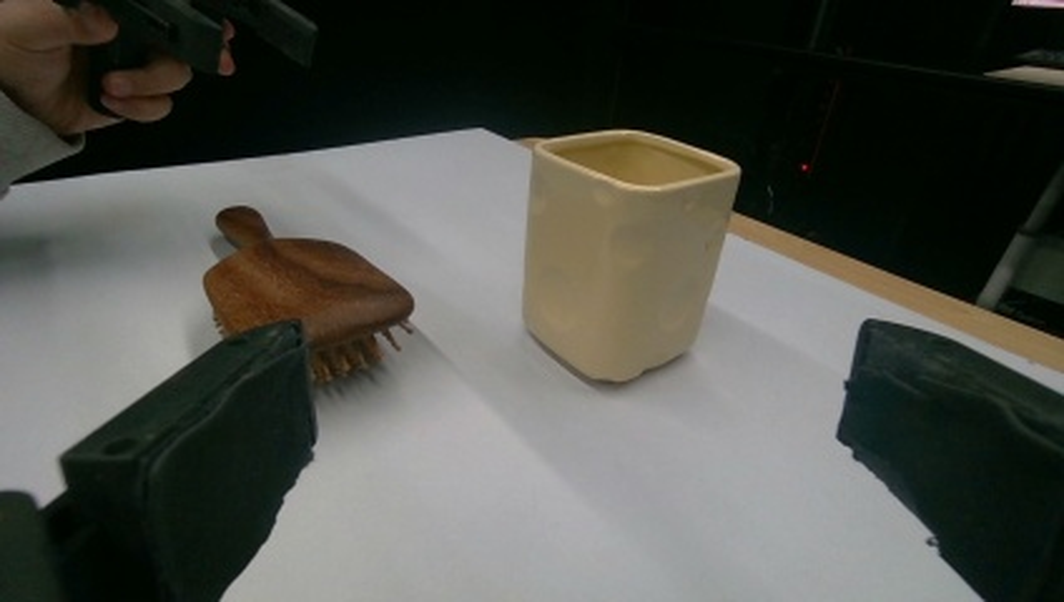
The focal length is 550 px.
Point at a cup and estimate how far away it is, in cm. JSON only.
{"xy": [631, 191], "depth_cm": 22.2}
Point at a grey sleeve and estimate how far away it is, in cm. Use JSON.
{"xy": [31, 144], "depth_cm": 31.6}
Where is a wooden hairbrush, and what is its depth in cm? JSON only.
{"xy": [289, 279], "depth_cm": 26.5}
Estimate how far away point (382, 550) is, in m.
0.197
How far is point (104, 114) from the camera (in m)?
0.325
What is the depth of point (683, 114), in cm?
154.5
